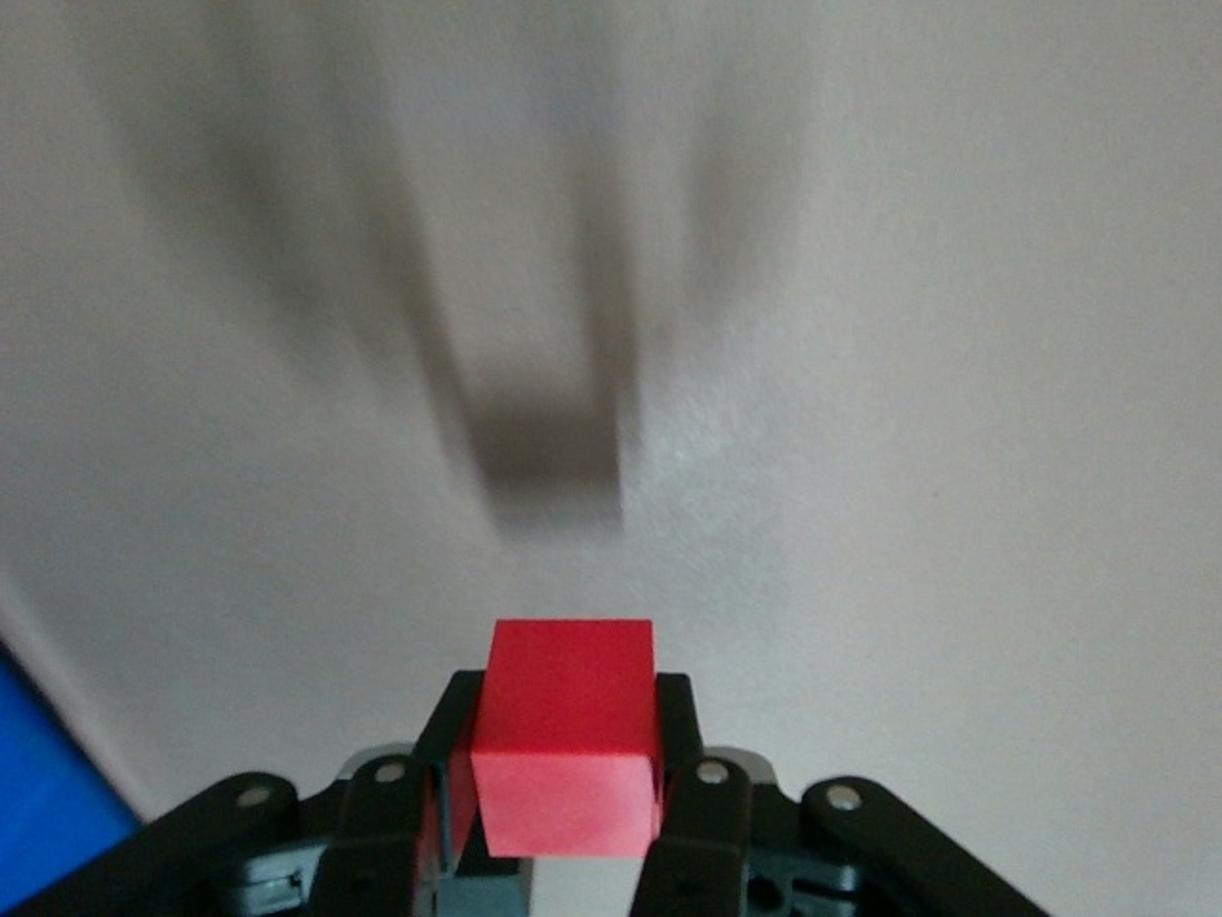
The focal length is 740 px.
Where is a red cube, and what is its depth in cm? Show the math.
Location: (568, 738)
Edge pixels: (566, 619), (566, 856)
Apparent size = 856 − 619 = 237 px
Real size ≈ 4.4 cm
Depth = focal length × real size ÷ apparent size = 740 × 4.4 ÷ 237 = 13.7 cm
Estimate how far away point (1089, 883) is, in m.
0.309
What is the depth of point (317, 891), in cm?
8.4
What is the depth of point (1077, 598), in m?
0.218
